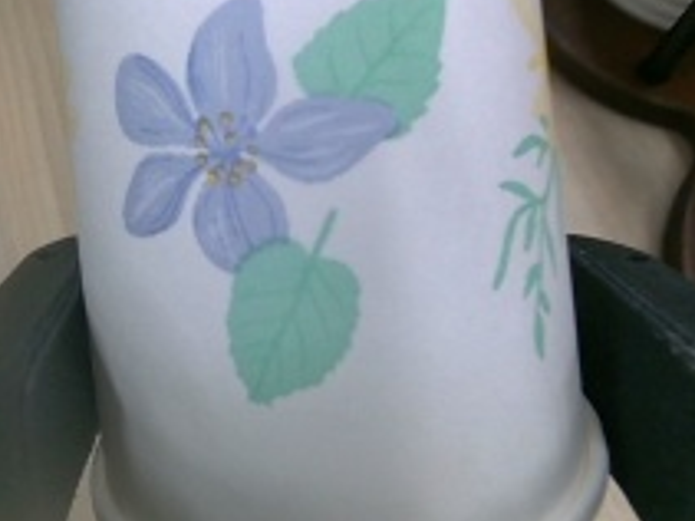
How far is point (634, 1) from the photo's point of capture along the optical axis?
0.623 feet

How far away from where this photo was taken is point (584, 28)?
19.5 cm

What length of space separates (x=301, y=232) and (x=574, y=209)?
0.15m

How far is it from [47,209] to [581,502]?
16.0 centimetres

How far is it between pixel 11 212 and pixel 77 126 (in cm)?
14.1

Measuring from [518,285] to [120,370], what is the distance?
36 mm

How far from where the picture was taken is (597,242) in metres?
0.09

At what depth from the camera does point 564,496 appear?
2.68 inches

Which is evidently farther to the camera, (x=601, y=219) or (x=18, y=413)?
(x=601, y=219)

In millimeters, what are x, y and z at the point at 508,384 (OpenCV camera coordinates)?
(13, 10, 62)

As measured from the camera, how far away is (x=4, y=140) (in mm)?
192

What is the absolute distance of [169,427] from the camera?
61 mm

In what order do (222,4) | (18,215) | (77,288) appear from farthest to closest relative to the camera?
1. (18,215)
2. (77,288)
3. (222,4)

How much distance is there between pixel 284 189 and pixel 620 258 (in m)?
0.05

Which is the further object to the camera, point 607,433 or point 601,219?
point 601,219

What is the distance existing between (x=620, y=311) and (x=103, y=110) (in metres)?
0.06

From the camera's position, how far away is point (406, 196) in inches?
2.19

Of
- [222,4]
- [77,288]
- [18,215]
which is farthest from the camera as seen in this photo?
[18,215]

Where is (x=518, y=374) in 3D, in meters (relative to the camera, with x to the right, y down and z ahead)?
(0.014, 0.010, 0.063)

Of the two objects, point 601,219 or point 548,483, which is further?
point 601,219

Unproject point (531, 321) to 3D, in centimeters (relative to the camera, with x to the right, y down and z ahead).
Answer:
(1.6, 0.5, 6.3)

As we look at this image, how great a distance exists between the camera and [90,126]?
0.06 m

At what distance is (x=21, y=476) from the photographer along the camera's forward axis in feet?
0.20
